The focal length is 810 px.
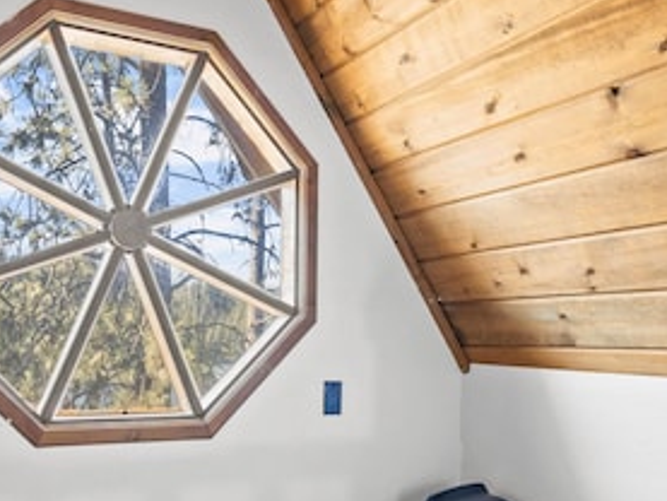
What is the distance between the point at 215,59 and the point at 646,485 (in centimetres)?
185

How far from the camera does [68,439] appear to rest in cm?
224

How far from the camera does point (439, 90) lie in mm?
2354

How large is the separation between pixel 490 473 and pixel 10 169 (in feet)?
6.29

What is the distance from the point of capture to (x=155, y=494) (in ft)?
7.76

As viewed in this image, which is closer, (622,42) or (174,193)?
(622,42)

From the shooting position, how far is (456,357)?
3.04 metres

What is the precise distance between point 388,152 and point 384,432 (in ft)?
3.16

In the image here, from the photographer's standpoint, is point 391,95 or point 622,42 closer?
point 622,42

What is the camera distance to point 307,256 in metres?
2.75

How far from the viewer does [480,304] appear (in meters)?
2.82

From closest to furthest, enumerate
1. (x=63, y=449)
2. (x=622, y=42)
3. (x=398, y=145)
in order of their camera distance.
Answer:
(x=622, y=42)
(x=63, y=449)
(x=398, y=145)

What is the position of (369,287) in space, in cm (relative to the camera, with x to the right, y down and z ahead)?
(12, 14, 287)

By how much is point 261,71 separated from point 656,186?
1.29 metres

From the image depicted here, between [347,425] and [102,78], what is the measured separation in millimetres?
1394

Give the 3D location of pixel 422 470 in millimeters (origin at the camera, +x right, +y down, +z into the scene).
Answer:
(318, 801, 2909)

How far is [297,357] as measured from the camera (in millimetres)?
2686

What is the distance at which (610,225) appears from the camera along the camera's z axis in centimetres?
220

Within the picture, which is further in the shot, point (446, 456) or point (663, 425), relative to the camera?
point (446, 456)

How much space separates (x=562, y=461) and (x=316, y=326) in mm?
906

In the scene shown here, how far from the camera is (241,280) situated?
270cm

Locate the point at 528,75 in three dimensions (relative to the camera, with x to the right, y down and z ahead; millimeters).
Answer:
(471, -421, 2109)

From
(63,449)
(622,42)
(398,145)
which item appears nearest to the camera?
(622,42)
